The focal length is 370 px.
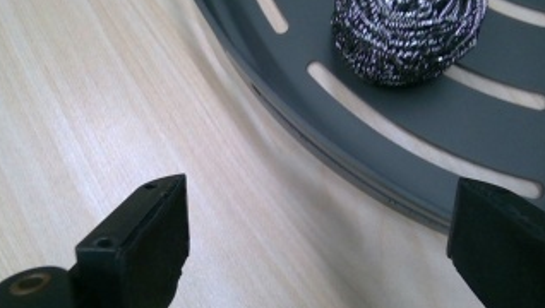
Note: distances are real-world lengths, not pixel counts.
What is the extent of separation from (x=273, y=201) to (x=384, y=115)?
0.214 feet

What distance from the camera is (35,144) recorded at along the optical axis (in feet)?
0.631

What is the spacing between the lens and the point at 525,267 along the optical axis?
67 millimetres

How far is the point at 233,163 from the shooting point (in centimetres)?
17.8

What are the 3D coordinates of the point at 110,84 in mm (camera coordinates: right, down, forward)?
(-83, -35, 194)

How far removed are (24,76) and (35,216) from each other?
0.075 metres

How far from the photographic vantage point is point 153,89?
0.190m

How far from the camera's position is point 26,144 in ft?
0.633

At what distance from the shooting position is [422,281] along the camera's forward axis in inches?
6.17

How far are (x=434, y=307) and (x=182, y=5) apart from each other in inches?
7.41

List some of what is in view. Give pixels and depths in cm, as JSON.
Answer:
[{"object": "scourer", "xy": [412, 23], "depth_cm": 13.8}]

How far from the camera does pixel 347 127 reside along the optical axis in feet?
0.568

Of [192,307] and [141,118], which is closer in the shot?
[192,307]

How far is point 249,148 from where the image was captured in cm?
17.8

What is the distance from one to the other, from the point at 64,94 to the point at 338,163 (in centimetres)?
14.5

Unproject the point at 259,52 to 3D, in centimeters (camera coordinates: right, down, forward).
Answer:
(-0.6, -5.0, 18.4)

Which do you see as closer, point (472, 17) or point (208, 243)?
point (472, 17)

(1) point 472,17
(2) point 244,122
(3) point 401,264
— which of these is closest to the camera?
(1) point 472,17
